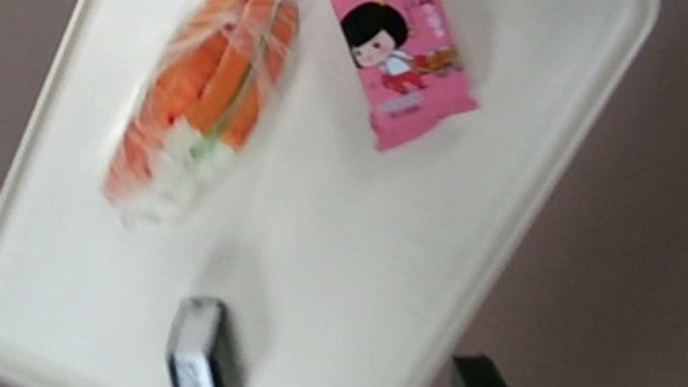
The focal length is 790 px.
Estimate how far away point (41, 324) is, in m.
0.47
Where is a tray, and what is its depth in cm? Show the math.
Position in the image: (471, 195)
Edge pixels: (64, 36), (507, 259)
Span in pixels = √((507 - 64)² + (259 - 36)²) = 496 px
Actual span ≈ 27.1 cm
Distance = focal length × actual span / span in pixels = 790 × 27.1 / 496 = 43.2 cm
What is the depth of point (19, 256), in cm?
45.9
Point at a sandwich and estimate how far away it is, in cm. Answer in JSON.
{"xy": [205, 93], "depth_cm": 31.7}
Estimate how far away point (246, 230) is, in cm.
44.5
